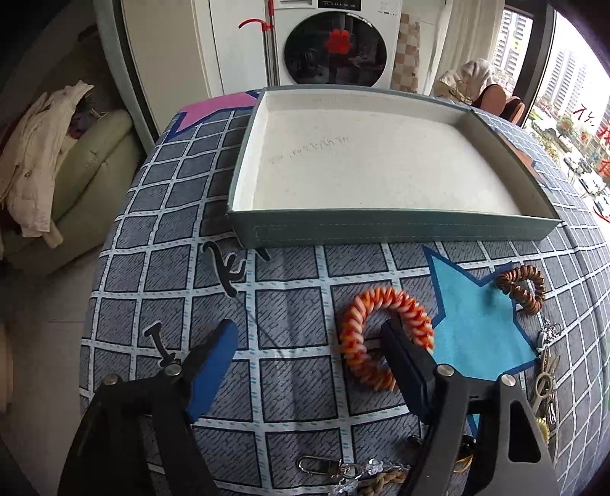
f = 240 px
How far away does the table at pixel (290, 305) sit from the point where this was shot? Approx. 12.8 centimeters
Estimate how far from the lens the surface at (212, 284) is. Approx. 13.5 centimeters
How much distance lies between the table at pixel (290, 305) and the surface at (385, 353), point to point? Approx. 5.7 centimeters
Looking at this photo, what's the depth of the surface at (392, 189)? Approx. 17.1 centimeters
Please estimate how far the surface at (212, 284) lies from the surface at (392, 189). Approx. 14.8 centimeters
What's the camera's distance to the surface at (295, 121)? Approx. 22.9 centimeters
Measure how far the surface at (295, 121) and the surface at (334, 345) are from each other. Approx. 22.9 centimeters
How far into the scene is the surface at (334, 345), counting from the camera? Approx. 11.7 centimeters
